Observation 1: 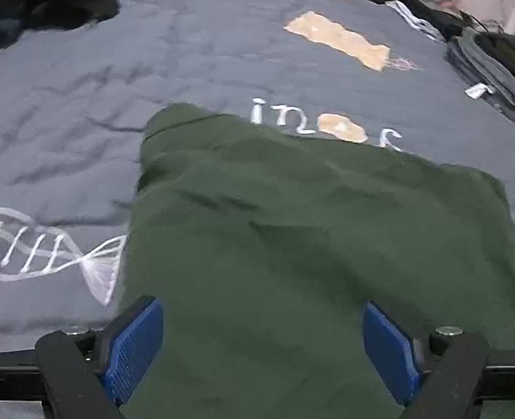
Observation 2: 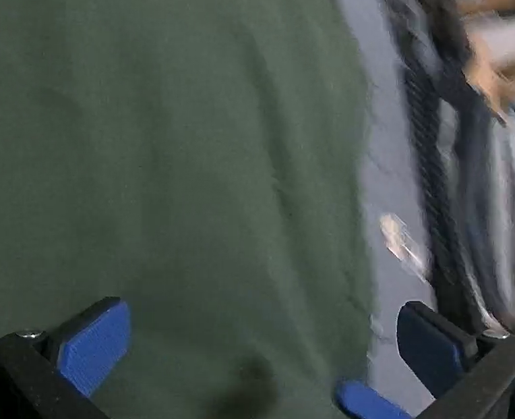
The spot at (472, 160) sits 25 inches from the camera.
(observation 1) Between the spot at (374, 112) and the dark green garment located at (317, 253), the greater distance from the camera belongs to the spot at (374, 112).
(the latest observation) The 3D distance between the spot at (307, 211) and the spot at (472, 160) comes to 20 inches.
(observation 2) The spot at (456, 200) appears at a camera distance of 25 inches.
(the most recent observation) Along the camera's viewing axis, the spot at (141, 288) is 6 inches out.
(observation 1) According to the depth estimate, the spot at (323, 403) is 9 inches from the camera.
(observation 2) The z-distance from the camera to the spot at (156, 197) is 6 inches.
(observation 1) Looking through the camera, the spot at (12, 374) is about 4 inches away.
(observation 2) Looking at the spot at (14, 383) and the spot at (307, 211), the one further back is the spot at (307, 211).
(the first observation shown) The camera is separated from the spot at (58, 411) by 3 inches.
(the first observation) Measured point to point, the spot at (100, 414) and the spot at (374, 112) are 24 inches apart.
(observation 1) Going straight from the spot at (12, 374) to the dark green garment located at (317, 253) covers 9 inches.
